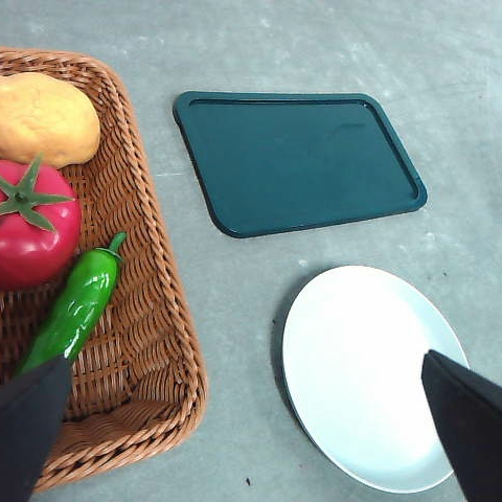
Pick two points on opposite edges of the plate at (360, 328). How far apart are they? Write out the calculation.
Physical size ≈ 18.1 cm
Edge pixels: (355, 477), (388, 273)
Apparent size = √((388 − 355)² + (477 − 273)²) = 207 px
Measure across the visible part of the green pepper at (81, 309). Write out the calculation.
Physical size ≈ 2.8 cm
Edge pixels: (59, 297), (98, 319)
Apparent size = √((98 − 59)² + (319 − 297)²) = 45 px
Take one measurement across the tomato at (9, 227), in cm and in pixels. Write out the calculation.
Physical size ≈ 7.9 cm
Edge pixels: (6, 161), (12, 289)
Apparent size = √((12 − 6)² + (289 − 161)²) = 128 px
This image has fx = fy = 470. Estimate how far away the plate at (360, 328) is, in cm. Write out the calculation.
Distance from the camera = focal length × physical size / apparent size = 470 × 18.1 / 207 = 41.1 cm
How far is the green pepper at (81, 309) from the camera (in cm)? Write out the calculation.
Distance from the camera = focal length × physical size / apparent size = 470 × 2.8 / 45 = 29.2 cm
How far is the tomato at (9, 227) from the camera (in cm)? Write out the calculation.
Distance from the camera = focal length × physical size / apparent size = 470 × 7.9 / 128 = 29.0 cm
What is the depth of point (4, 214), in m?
0.274
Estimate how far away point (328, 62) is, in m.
0.602
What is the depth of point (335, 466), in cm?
35.9
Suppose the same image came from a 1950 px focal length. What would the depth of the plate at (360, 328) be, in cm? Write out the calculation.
Distance from the camera = focal length × physical size / apparent size = 1950 × 18.1 / 207 = 170.5 cm
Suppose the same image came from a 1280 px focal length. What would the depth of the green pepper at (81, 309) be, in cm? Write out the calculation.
Distance from the camera = focal length × physical size / apparent size = 1280 × 2.8 / 45 = 79.6 cm
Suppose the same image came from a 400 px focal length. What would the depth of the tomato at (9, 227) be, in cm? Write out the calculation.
Distance from the camera = focal length × physical size / apparent size = 400 × 7.9 / 128 = 24.7 cm
